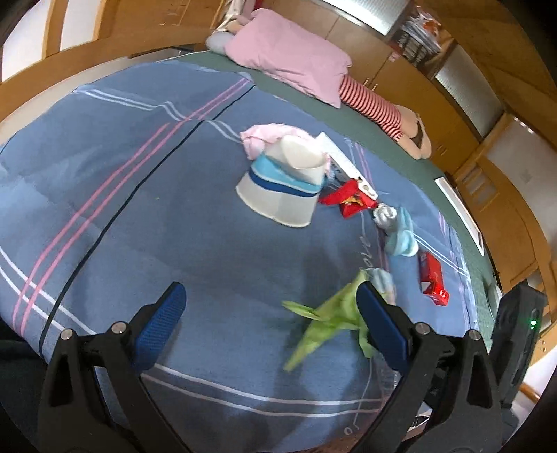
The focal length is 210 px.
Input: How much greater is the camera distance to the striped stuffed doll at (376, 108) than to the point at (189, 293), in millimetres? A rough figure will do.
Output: 689 mm.
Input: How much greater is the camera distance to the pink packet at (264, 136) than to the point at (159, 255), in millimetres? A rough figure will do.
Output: 79 mm.
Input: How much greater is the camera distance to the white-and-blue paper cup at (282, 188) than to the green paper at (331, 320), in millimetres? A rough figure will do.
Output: 55 mm.
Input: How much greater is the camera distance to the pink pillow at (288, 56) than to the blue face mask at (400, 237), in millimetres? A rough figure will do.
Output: 352 mm.
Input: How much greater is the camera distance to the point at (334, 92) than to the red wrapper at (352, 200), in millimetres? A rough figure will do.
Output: 440 mm.
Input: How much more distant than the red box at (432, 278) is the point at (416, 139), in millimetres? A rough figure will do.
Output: 599 mm.
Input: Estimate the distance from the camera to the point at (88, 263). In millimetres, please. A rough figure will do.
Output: 126 mm.
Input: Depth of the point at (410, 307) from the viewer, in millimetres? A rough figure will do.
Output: 248 mm.
